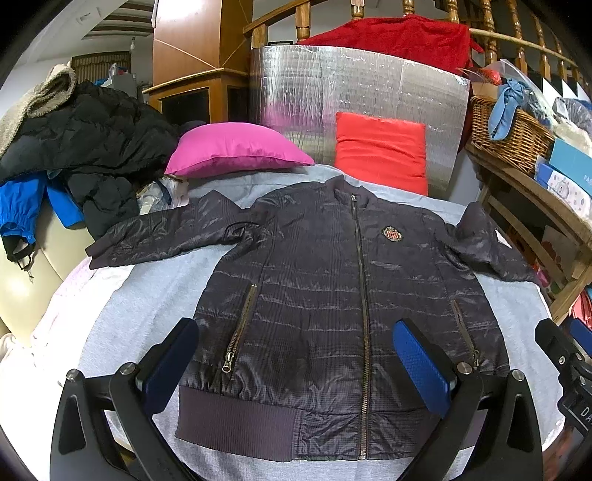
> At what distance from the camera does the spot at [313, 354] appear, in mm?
252mm
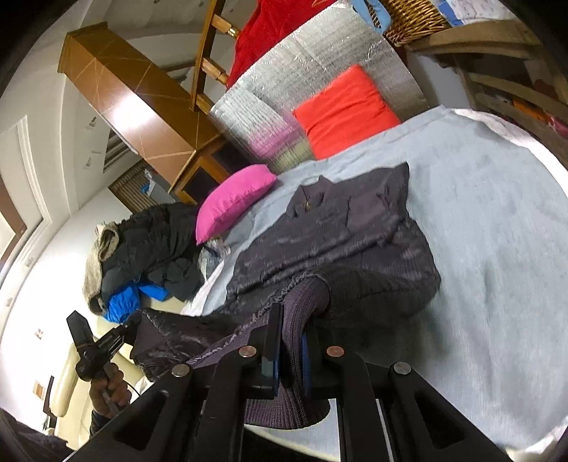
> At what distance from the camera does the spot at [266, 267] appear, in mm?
456mm
